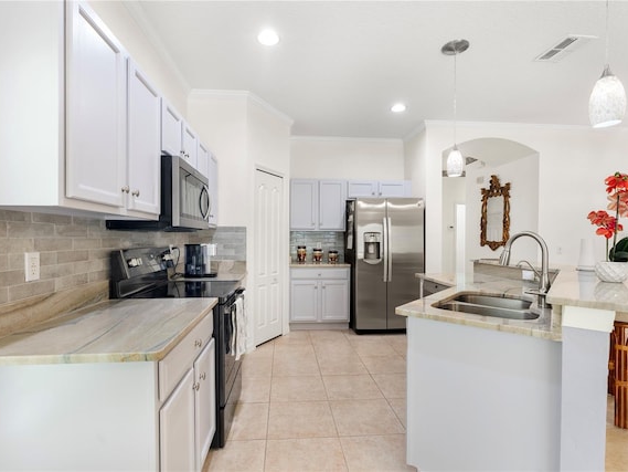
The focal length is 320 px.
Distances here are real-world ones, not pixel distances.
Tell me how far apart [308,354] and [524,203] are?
3.73 meters

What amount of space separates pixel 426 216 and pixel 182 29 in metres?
3.36

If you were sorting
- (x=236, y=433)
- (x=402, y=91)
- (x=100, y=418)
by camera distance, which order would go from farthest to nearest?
1. (x=402, y=91)
2. (x=236, y=433)
3. (x=100, y=418)

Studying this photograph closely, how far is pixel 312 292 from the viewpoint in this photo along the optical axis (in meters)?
4.26

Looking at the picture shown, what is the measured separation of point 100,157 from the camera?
118 cm

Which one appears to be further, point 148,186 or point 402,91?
point 402,91

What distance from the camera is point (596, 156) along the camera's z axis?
4.37m

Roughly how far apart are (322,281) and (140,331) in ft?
10.5

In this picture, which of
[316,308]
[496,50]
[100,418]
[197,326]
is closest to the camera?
[100,418]

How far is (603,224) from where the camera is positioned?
2128 mm

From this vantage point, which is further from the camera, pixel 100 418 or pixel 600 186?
pixel 600 186

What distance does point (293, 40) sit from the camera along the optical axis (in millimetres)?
2457

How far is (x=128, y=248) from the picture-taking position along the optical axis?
6.83 ft

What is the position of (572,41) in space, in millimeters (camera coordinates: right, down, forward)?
(1974, -1487, 2476)

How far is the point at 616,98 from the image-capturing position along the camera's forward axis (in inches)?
64.2

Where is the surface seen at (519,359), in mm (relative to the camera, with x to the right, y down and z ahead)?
(868, 524, 1365)

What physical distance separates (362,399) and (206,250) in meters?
1.78

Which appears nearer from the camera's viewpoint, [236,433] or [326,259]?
[236,433]

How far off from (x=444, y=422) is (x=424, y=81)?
2.93 metres

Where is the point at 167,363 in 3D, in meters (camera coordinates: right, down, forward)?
(-0.52, 0.45, 1.10)

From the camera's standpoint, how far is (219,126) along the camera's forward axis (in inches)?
132

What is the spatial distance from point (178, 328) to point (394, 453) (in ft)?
4.85

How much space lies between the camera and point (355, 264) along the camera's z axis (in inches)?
163
